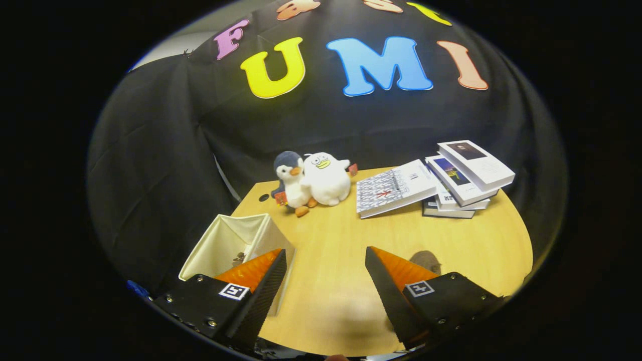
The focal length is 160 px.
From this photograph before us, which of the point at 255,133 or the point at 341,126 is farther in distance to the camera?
the point at 255,133

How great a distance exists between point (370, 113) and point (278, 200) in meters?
0.495

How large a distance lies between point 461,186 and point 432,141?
301 millimetres

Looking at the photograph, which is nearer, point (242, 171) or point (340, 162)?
point (340, 162)

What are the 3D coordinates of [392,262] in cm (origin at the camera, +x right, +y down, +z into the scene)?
(5.2, 6.7, 10.6)

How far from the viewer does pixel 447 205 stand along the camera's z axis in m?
0.345

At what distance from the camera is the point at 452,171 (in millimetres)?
389

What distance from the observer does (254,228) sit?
0.380 m

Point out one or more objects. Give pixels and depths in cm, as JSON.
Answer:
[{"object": "open storage box", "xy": [235, 246], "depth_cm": 41.5}, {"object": "table", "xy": [341, 265], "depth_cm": 36.6}]

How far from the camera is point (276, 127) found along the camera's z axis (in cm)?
67.9

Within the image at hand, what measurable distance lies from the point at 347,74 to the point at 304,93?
19.3cm

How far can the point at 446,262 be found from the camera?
27.1 centimetres

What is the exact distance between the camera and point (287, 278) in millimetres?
363

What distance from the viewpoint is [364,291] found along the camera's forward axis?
0.954ft

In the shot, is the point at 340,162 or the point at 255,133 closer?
the point at 340,162

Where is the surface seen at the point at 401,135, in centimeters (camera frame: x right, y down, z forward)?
(29.7, -23.0, 56.7)

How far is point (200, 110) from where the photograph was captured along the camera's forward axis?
644 millimetres

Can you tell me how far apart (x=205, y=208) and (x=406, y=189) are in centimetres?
103.1
